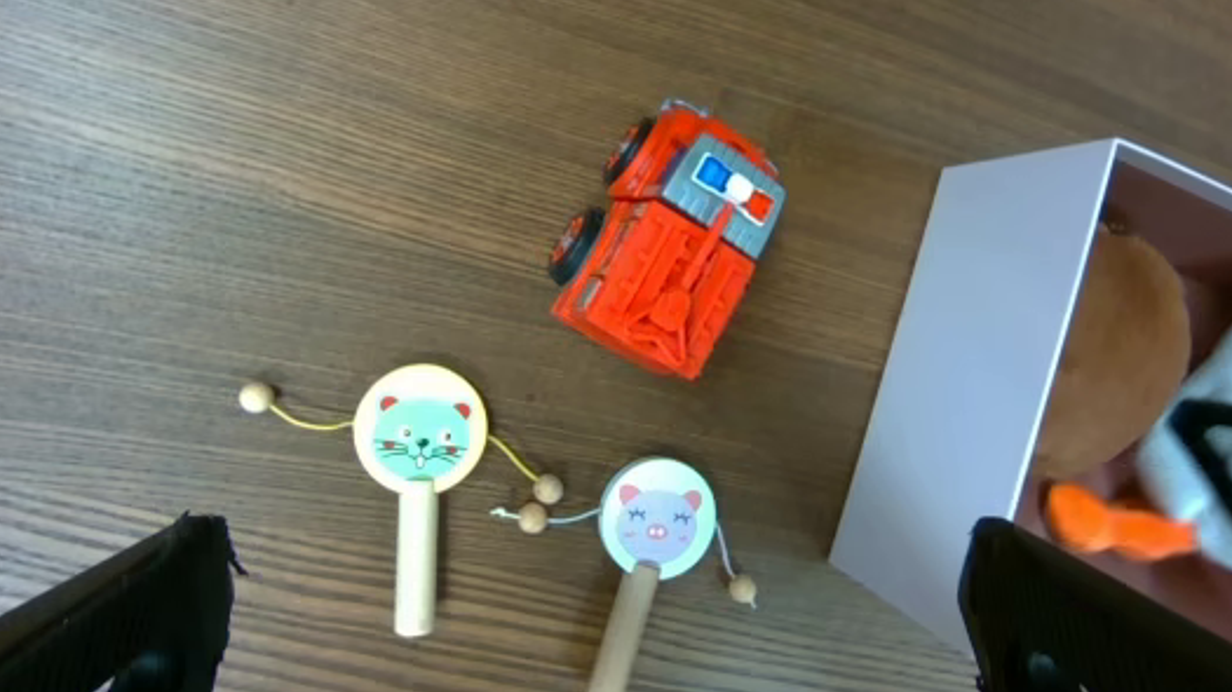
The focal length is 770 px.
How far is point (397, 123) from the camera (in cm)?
29.6
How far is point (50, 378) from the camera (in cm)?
26.9
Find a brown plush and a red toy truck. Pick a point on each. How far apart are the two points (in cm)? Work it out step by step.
Brown plush: pixel (1125, 357), depth ≈ 29.4 cm
Red toy truck: pixel (651, 261), depth ≈ 25.0 cm
Gap in the image plane ≈ 19.1 cm
Depth gap = 29.4 - 25.0 = 4.4 cm
Total distance = sqrt(gap in the image plane^2 + depth gap^2) = sqrt(19.1^2 + 4.4^2) = 19.6 cm
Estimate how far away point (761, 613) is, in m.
0.34
